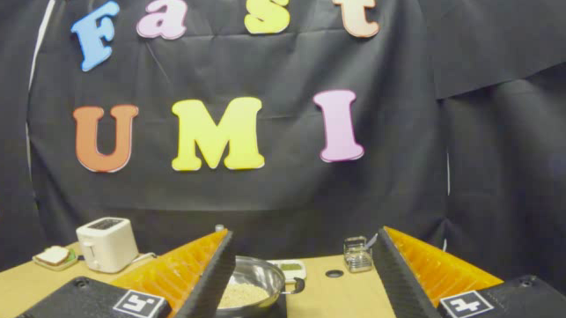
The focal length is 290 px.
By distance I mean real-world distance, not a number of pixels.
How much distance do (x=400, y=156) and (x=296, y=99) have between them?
18.64 inches

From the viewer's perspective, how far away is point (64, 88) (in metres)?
0.931

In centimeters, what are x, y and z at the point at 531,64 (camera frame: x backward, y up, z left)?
(-52.3, 27.5, -70.5)

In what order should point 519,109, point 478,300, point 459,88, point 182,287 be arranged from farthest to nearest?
point 459,88, point 519,109, point 182,287, point 478,300

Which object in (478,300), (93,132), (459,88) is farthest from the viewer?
(93,132)

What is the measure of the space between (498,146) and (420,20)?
72.5cm

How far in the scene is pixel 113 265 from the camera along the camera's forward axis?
28.29 inches

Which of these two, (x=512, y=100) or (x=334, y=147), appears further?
(x=334, y=147)

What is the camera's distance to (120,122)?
1013 mm

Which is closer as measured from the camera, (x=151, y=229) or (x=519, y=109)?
(x=519, y=109)

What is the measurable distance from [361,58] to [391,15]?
29.6 centimetres

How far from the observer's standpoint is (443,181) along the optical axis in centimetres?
99.1

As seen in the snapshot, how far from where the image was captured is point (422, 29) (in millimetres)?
1000

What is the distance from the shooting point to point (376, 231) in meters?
1.020

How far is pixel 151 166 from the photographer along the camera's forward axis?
3.410ft

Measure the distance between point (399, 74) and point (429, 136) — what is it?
0.307 metres

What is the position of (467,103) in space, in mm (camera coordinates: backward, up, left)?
(-833, 206, -659)

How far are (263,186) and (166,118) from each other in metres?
0.488

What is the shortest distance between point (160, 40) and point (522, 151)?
1.423 metres

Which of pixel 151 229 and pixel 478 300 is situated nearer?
pixel 478 300

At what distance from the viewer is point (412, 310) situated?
8.5 cm

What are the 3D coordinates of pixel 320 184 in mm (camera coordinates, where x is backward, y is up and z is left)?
(-1032, -109, -138)

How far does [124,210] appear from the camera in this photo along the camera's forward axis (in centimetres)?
102.0
